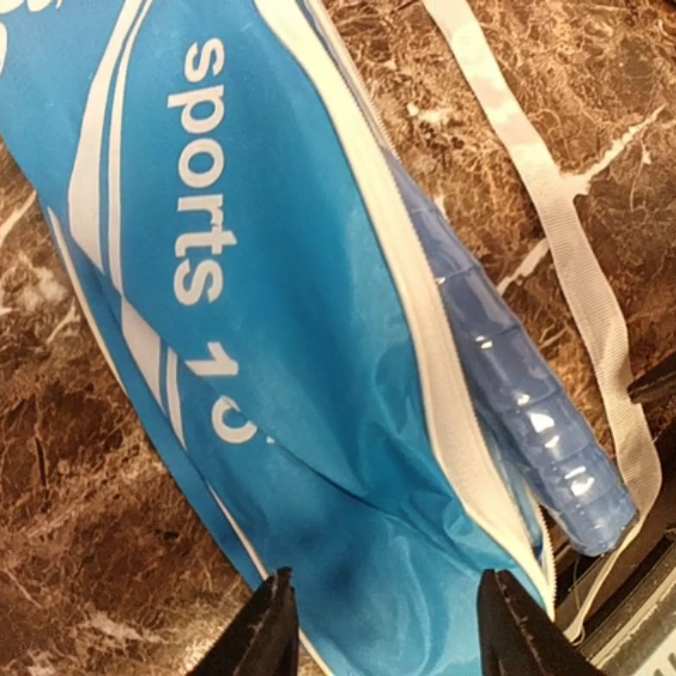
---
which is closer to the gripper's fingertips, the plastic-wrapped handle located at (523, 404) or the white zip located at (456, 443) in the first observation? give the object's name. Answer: the white zip
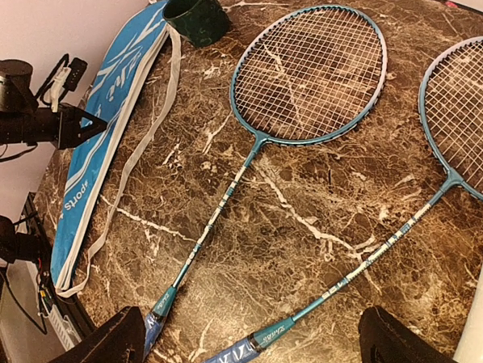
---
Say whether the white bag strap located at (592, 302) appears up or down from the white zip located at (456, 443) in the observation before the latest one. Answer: up
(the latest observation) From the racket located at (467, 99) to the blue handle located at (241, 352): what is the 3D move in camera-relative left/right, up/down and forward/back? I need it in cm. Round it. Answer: 25 centimetres left; 27 centimetres down; 2 centimetres forward
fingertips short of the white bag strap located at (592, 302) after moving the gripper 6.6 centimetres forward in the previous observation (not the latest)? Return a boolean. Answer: true
